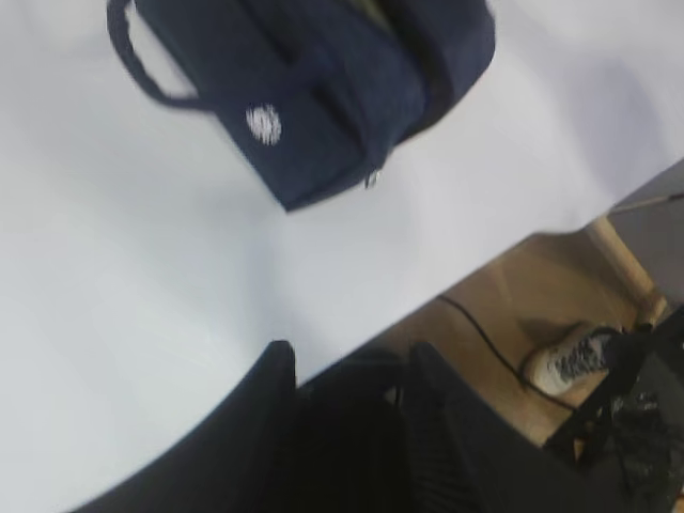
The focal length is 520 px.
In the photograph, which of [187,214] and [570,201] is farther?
[570,201]

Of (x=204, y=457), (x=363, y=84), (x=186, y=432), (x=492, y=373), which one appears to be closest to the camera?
(x=204, y=457)

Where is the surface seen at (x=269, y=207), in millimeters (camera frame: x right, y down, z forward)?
(-61, -26, 438)

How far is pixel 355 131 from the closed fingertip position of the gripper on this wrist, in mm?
234

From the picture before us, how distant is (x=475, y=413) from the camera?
0.282 feet

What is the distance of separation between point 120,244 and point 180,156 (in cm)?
8.2

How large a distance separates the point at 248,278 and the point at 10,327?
6.52 inches

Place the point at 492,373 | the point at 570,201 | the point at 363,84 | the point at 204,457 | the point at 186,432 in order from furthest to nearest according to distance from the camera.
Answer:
the point at 492,373
the point at 570,201
the point at 186,432
the point at 363,84
the point at 204,457

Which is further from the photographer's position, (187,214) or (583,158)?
(583,158)

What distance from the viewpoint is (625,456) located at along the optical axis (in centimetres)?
56.1

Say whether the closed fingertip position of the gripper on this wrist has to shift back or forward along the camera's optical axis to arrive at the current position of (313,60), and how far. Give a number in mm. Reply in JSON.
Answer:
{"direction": "forward", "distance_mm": 197}

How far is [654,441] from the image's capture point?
0.551 meters

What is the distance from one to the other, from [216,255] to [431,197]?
20.8 cm

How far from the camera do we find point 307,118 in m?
0.349

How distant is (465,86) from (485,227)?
20.6 centimetres

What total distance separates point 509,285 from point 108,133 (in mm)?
1324

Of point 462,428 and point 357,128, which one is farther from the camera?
point 357,128

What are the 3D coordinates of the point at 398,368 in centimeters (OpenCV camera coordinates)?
(11.8, 27.5, 111.8)

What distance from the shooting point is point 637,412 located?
0.549m

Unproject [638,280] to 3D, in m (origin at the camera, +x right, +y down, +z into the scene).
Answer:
(0.943, 0.133, 1.693)

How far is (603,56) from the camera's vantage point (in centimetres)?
60.9

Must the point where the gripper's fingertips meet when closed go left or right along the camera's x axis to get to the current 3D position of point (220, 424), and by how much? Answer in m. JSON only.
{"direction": "left", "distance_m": 0.022}

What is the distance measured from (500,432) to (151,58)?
0.421 meters

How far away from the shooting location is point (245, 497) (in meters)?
0.066

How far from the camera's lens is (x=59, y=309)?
1.228 feet

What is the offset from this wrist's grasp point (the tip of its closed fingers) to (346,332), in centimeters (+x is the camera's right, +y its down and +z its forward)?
(0.1, 4.5, 32.9)

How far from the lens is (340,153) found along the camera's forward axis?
350mm
